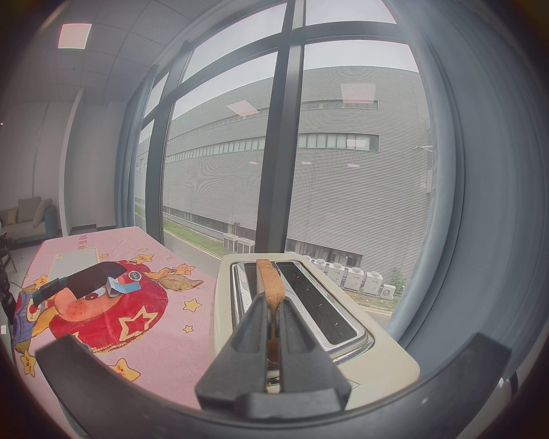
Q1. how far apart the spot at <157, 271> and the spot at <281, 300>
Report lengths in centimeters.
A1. 46.7 centimetres

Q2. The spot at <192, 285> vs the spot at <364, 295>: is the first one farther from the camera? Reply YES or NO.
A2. NO

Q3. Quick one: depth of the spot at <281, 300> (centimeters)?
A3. 8.2 centimetres

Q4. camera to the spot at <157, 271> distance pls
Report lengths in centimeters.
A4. 36.3 centimetres

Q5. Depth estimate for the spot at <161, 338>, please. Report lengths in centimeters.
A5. 17.5 centimetres

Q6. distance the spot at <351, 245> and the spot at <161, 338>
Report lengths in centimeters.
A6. 65.2 centimetres

